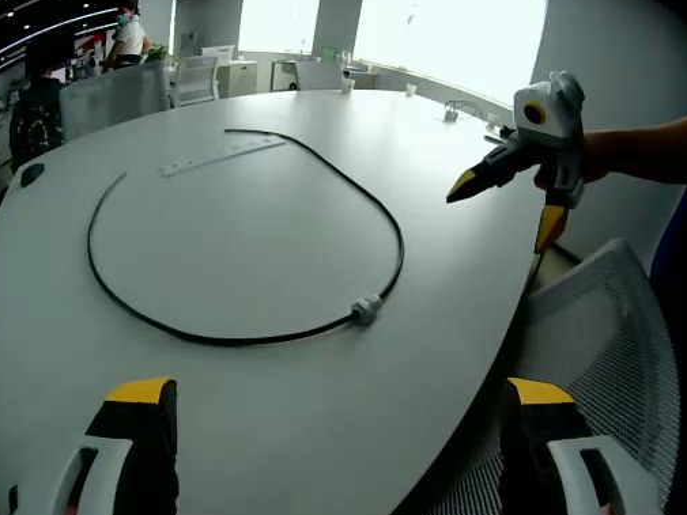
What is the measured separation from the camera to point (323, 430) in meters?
0.20

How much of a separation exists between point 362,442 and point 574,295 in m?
0.30

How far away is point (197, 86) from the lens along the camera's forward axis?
8.081 ft

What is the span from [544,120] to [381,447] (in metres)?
0.32

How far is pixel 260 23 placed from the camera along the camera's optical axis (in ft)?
10.64

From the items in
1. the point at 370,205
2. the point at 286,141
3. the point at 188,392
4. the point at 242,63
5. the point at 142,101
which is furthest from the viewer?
the point at 242,63

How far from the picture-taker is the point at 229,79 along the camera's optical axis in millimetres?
2875

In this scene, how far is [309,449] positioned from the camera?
182 millimetres

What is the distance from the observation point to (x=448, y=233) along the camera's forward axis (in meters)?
0.44

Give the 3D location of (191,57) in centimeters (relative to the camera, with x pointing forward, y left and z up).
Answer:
(220.1, 162.3, 214.6)

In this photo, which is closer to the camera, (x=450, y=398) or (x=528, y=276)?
(x=450, y=398)

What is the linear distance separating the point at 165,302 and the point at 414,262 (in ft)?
0.99

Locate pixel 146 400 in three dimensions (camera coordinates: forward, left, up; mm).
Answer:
(73, 68, -50)

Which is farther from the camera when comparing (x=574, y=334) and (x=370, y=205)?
(x=370, y=205)

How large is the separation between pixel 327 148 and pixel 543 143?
0.49 meters

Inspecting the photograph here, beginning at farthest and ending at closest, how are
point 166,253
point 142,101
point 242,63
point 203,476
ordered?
point 242,63
point 142,101
point 166,253
point 203,476

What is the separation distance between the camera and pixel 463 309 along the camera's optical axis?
0.32 meters

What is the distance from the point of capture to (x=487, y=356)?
10.58 inches

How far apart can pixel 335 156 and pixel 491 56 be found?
2.36m

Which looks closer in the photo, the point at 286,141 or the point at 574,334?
the point at 574,334

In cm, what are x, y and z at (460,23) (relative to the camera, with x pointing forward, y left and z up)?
(180.9, -108.5, 213.4)

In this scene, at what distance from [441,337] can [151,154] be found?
67.1cm

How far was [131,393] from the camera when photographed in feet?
0.24
